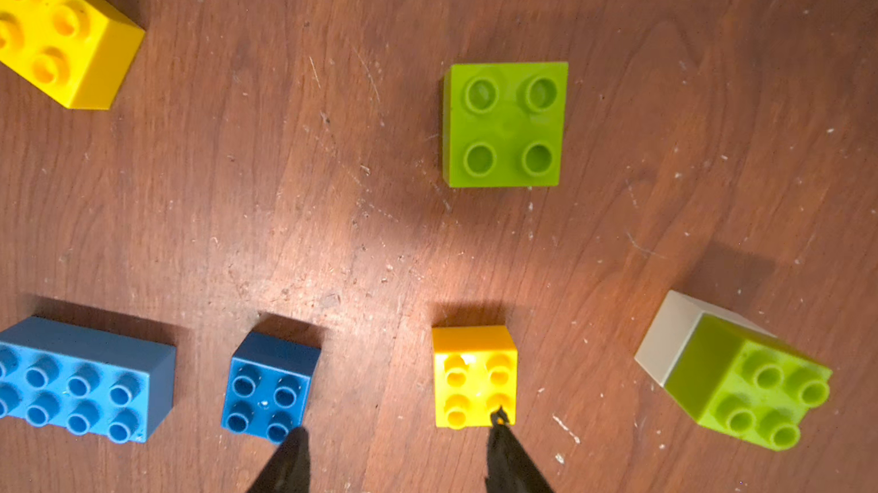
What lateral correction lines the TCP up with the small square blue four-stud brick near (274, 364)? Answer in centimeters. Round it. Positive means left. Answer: 5
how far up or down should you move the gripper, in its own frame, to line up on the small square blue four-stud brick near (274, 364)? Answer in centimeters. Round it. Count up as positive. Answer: -2
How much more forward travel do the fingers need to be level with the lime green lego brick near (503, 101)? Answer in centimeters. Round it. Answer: 5
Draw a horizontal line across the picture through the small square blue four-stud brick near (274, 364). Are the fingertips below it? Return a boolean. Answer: True
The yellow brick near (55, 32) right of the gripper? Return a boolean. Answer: False
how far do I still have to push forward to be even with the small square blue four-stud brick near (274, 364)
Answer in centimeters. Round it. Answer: 5
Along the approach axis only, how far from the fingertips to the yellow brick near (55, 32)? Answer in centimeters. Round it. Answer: 7
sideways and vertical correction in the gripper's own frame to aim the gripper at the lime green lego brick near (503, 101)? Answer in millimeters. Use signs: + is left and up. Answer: [-24, 71]
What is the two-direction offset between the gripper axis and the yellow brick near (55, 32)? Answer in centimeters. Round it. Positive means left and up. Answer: [11, 9]
